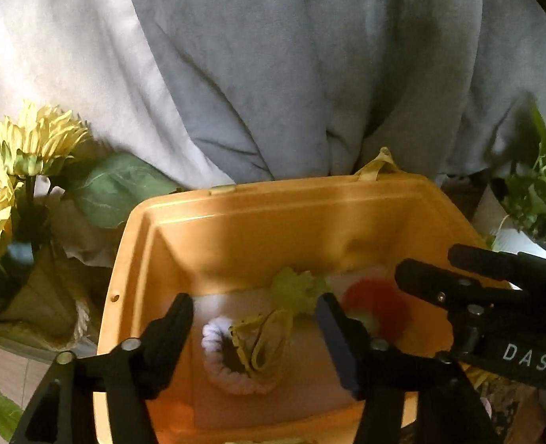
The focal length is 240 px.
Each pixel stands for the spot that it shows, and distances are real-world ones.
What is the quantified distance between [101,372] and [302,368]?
203mm

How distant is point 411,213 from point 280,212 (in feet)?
0.49

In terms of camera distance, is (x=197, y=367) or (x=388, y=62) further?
(x=197, y=367)

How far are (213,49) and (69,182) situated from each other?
16.2cm

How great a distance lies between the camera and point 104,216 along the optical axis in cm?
15.5

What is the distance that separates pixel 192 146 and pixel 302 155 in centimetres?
14.2

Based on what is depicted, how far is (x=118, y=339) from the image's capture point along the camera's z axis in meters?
0.10

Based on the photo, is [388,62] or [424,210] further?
[424,210]

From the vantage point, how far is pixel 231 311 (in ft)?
0.84

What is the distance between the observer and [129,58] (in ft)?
0.57

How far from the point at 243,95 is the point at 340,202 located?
4.97 inches

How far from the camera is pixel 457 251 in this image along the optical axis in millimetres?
148

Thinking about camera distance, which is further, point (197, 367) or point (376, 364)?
point (197, 367)

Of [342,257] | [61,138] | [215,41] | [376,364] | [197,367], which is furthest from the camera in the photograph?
[342,257]

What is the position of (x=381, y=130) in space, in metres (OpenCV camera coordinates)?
(0.112, -0.094, 0.219)

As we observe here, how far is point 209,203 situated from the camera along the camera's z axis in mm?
193

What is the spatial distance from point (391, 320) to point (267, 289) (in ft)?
0.48

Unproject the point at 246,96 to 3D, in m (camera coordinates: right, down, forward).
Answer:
(-0.021, -0.106, 0.185)

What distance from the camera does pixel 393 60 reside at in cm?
17.3

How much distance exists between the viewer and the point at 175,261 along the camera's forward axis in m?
0.22

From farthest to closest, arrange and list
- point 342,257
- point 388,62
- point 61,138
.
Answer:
point 342,257
point 388,62
point 61,138

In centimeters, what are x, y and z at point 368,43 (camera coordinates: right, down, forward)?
(9.0, -16.3, 16.5)

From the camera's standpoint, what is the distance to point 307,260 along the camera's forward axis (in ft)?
0.84
